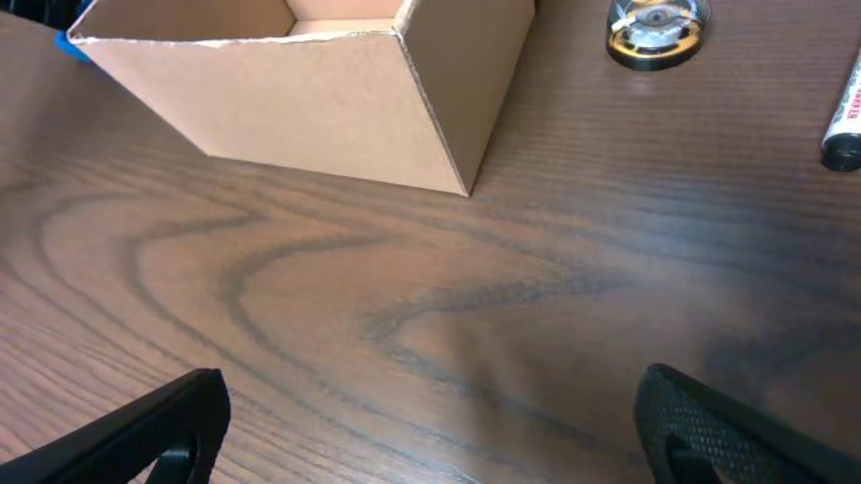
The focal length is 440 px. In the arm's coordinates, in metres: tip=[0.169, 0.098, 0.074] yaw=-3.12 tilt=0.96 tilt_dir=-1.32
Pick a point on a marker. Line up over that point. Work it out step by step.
Marker: pixel (841, 143)
Spot straight below the gripper: (496, 433)
Error right in the picture ≈ 0.141 m
Error up in the picture ≈ 0.099 m
Picture right, in the arm's axes = (cos(yaw), sin(yaw)) = (cos(-3.12), sin(-3.12)) = (-1.000, -0.022)
Picture up, in the arm's axes = (-sin(yaw), cos(yaw)) = (0.022, -1.000)
Move = error right × picture right + error up × picture up = 0.141 × (-1.000, -0.022) + 0.099 × (0.022, -1.000) = (-0.139, -0.102) m
Goal = tip + move = (0.169, 0.098) + (-0.139, -0.102) = (0.030, -0.004) m
Length of the move = √((-0.139)² + (-0.102)²) = 0.172 m
Lined up to begin with (within 0.02 m)? 0.172 ≥ 0.02, so no
